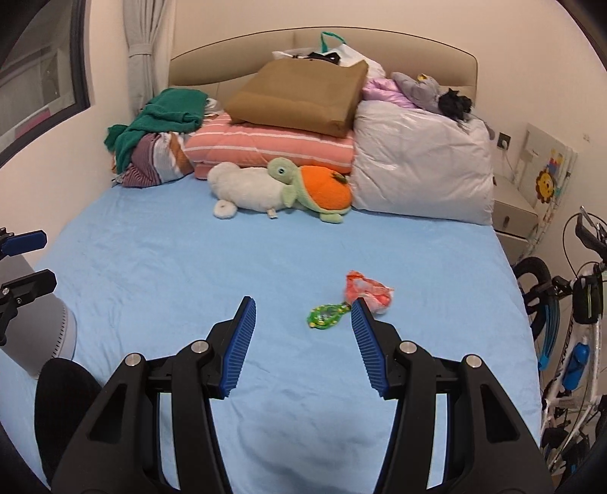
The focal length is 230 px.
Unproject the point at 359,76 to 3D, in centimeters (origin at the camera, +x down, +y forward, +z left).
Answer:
(-53.4, 58.9, -17.9)

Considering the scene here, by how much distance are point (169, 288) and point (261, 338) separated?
0.797 feet

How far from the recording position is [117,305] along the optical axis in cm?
40.5

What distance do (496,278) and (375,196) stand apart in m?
0.407

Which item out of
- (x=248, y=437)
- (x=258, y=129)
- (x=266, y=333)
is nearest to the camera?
(x=248, y=437)

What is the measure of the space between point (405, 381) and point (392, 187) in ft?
1.934

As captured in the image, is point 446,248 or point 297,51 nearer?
point 446,248

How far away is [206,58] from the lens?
36.30 inches

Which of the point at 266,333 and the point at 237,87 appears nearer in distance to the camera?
the point at 266,333

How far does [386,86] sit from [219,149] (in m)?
0.597

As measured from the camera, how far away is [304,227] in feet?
1.985

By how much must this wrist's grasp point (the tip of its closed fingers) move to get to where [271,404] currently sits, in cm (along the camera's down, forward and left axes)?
(20.5, 16.3, 5.0)

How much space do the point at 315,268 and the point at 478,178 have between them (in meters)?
0.544

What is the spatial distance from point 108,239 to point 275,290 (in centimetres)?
63.0

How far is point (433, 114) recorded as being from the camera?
0.507m

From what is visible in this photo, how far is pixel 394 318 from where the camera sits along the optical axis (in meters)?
0.402

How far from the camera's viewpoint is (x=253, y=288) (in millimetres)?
460

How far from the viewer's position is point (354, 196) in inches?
24.80

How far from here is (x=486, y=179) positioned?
52.5cm

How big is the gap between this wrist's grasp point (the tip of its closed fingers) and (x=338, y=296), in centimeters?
32.9

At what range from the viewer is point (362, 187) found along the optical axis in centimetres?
60.9

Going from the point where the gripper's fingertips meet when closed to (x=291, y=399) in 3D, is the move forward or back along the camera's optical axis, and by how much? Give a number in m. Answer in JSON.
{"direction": "forward", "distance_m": 0.169}

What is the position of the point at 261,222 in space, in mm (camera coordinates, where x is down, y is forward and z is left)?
(-58, 622, 113)

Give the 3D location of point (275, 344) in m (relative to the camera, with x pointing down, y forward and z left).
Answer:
(0.170, 0.372, 0.048)

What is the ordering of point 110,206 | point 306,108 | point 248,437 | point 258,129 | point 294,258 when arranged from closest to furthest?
point 248,437 < point 294,258 < point 306,108 < point 258,129 < point 110,206

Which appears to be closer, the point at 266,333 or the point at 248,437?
the point at 248,437

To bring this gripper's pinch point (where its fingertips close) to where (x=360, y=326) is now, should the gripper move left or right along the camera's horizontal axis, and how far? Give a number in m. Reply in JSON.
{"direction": "right", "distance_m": 0.026}
